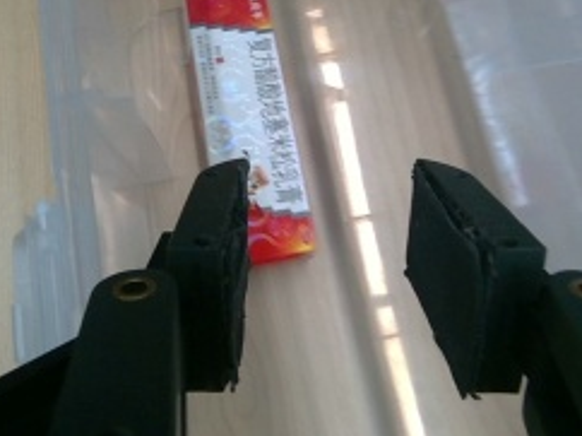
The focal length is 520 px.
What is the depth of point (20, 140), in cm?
25.4
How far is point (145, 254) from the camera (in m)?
0.240
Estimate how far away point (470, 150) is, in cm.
26.3
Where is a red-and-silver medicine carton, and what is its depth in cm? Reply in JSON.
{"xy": [241, 90], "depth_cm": 23.7}
